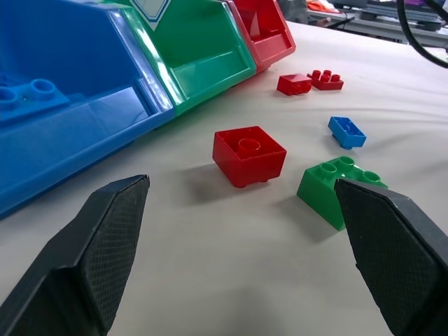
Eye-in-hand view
Query: If a second camera were placed far out along the first camera's view direction, facing back at it, which object would it see as more distant, the small red studded plastic brick seen at (291,84) or the green block seen at (316,188)?
Result: the green block
Query: Splitting the image with a vertical line between the green block seen at (316,188) and the red block seen at (248,155), is the red block seen at (248,155) in the right or left part?
Result: left
Query: If the red block seen at (248,155) and the green block seen at (316,188) swapped places, which one would move leftward in the picture, the red block seen at (248,155) or the green block seen at (316,188)?
Result: the green block
Query: First claim: the red block seen at (248,155) is not nearer the camera than the small red studded plastic brick seen at (291,84). Second claim: the small red studded plastic brick seen at (291,84) is not nearer the camera than the red block seen at (248,155). Which is accurate, the second claim or the first claim?
Result: the second claim
